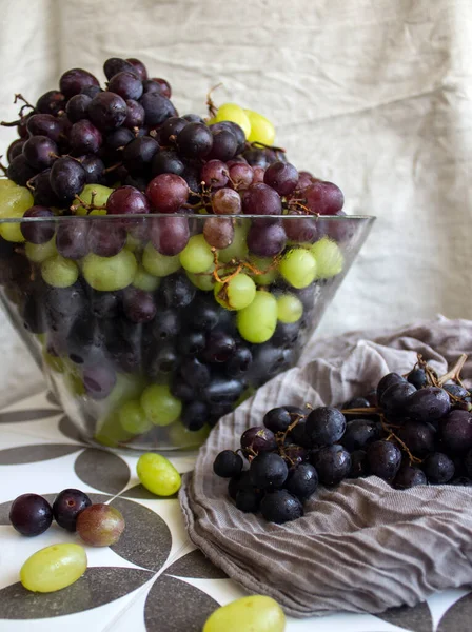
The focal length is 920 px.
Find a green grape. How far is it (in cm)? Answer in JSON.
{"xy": [54, 568], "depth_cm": 33.3}
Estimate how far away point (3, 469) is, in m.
0.449
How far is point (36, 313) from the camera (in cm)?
44.6
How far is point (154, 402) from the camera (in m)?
0.445
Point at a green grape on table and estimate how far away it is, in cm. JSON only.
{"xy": [248, 616], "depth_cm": 30.3}
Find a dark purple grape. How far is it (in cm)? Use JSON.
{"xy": [428, 405], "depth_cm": 38.1}
